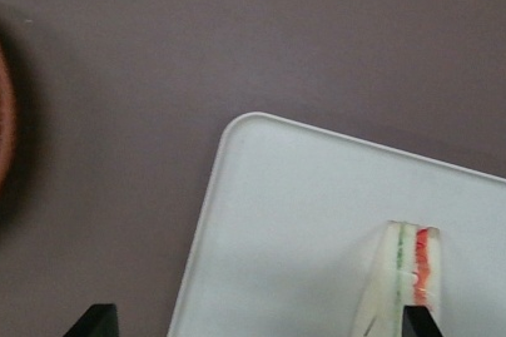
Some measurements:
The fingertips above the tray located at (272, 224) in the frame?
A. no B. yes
A
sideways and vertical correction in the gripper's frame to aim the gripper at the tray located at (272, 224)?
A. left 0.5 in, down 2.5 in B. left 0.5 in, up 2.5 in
A
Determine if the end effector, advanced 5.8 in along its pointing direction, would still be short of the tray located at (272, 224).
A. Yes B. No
A
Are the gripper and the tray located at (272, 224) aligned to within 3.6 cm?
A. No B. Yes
A
